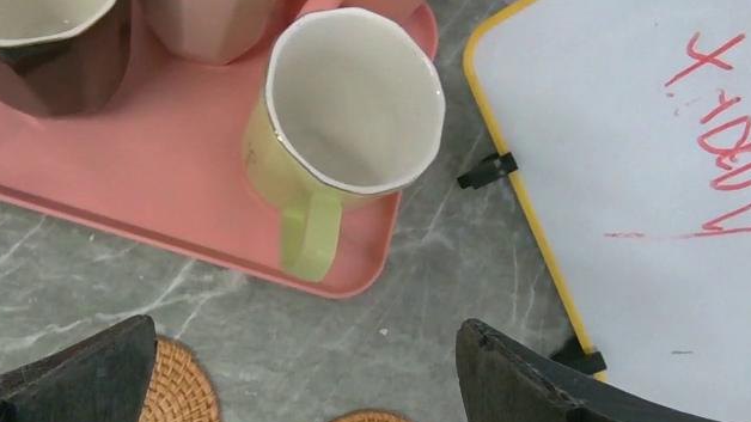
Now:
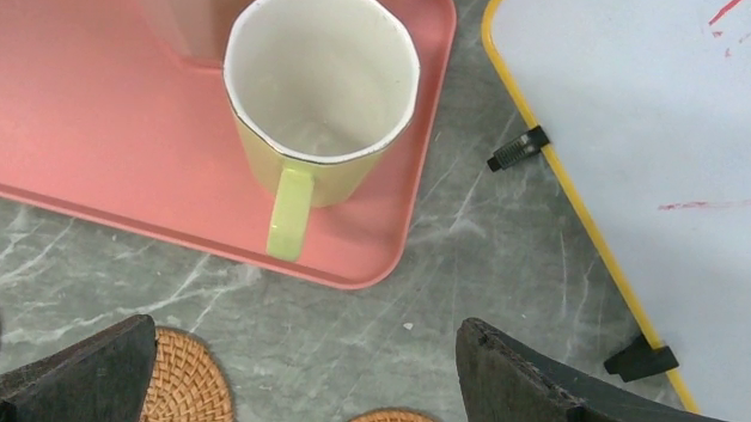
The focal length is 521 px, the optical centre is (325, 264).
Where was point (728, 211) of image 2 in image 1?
[661, 243]
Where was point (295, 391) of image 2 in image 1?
[279, 395]
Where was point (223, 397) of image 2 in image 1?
[210, 404]
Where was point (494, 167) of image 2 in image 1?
[463, 185]
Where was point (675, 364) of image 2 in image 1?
[603, 367]
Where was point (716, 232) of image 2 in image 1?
[649, 260]
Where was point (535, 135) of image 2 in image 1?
[506, 161]
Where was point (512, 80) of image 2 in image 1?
[487, 106]
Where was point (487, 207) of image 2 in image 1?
[454, 221]
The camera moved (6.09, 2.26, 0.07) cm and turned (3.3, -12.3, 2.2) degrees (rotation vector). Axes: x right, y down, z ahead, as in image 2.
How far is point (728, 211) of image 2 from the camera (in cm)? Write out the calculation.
In image 1: (661, 243)
Lens distortion: small
Corrected for the turn = (661, 243) rotated by (-3.3, 12.3, -2.2) degrees = (847, 254)
Parallax in x = 847 - 728 = 119 px
Pixels from centre = 847 - 325 = 522 px
Depth = (focal length · move right - pixels from centre · move ahead) / parallax = (521 · 6.09 - 522 · 0.07) / 119 = (3172.89 - 36.54) / 119 = 3136.35 / 119 = 26.4 cm
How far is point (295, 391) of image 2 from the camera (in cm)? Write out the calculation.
In image 1: (279, 395)
Lens distortion: small
Corrected for the turn = (279, 395) rotated by (-3.3, 12.3, -2.2) degrees = (397, 428)
Parallax in x = 397 - 295 = 102 px
Pixels from centre = 397 - 325 = 72 px
Depth = (focal length · move right - pixels from centre · move ahead) / parallax = (521 · 6.09 - 72 · 0.07) / 102 = (3172.89 - 5.04) / 102 = 3167.85 / 102 = 31.1 cm
